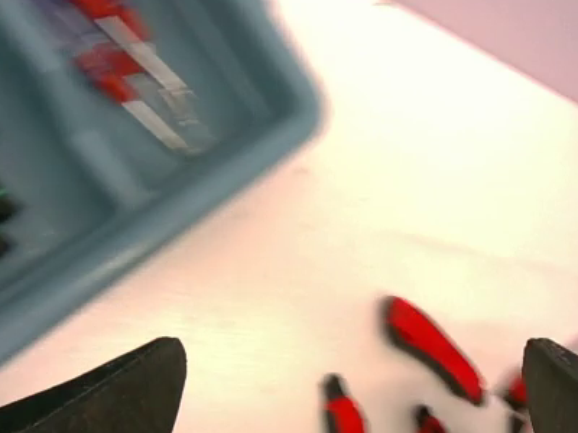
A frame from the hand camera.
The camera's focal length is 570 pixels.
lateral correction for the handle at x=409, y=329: right
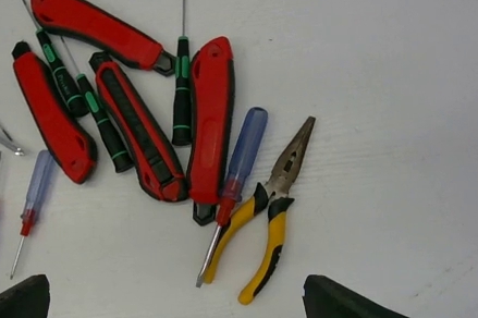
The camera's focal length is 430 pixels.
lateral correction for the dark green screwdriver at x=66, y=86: left
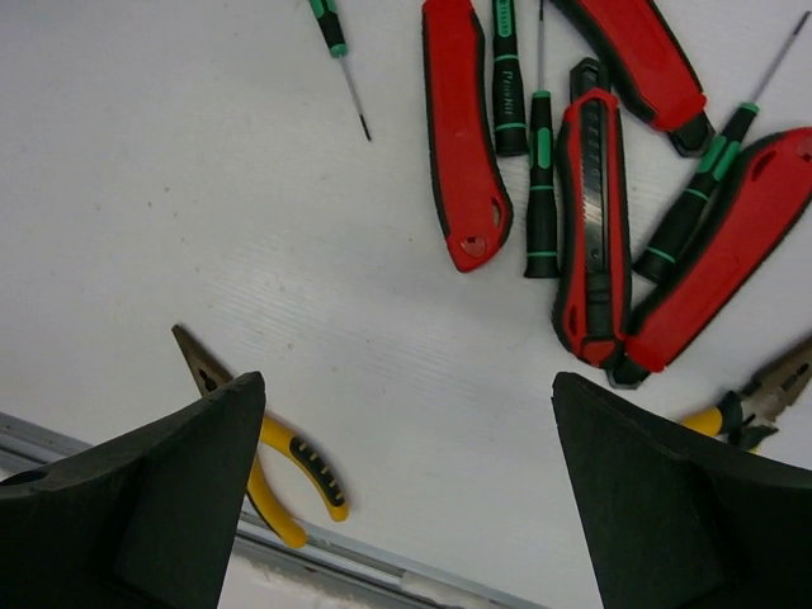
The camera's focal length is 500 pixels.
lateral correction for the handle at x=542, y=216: right
